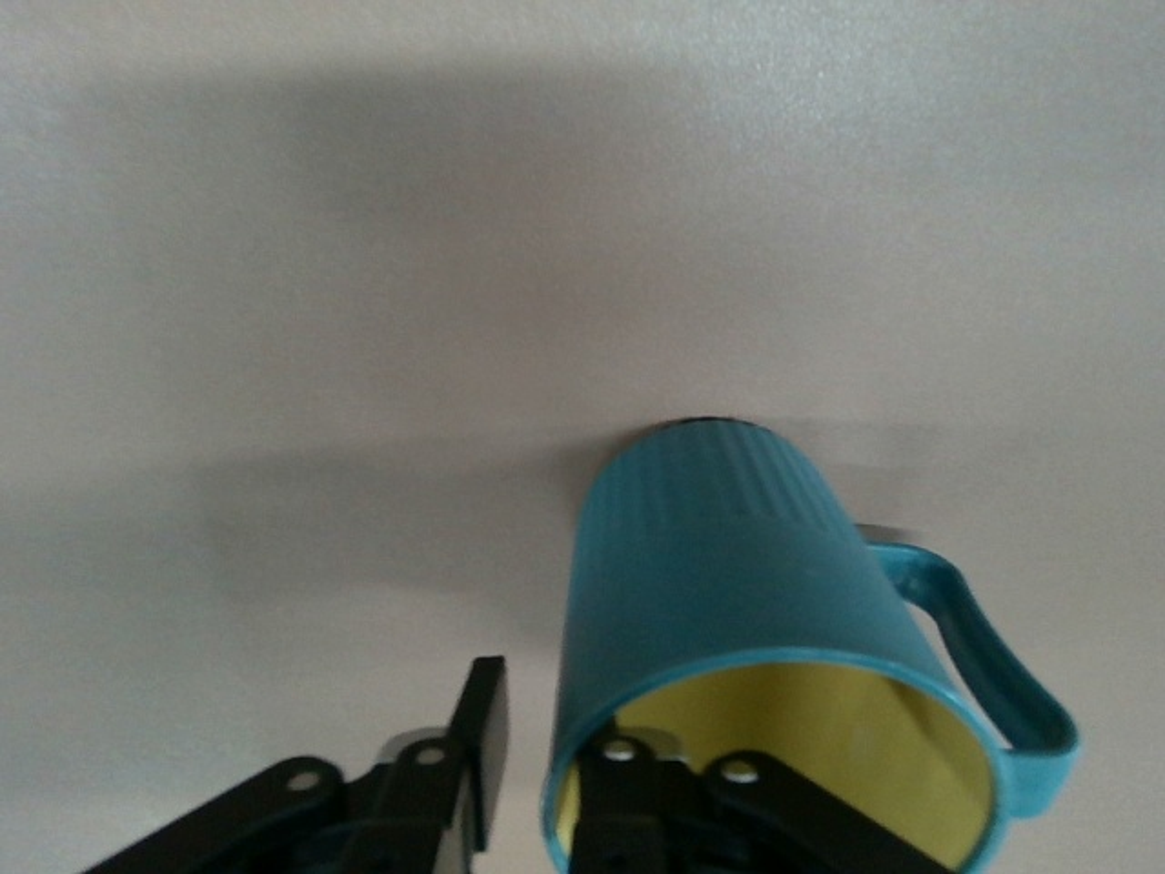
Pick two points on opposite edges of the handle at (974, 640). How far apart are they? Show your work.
Real span ≈ 6.7 cm
Edge pixels: (929, 552), (1055, 795)
Span in pixels = √((1055 − 929)² + (795 − 552)²) = 274 px
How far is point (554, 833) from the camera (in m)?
0.120
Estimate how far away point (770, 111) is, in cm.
16.0
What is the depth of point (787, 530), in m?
0.145
